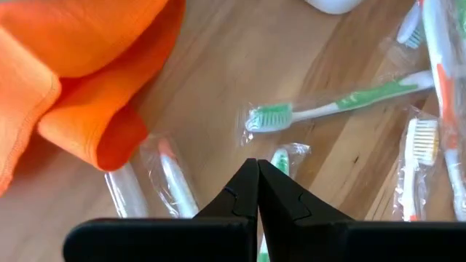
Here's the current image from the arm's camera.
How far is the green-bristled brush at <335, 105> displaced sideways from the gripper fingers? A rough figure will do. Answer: Right: 6 cm.
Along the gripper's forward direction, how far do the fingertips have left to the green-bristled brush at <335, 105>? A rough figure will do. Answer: About 6 cm.
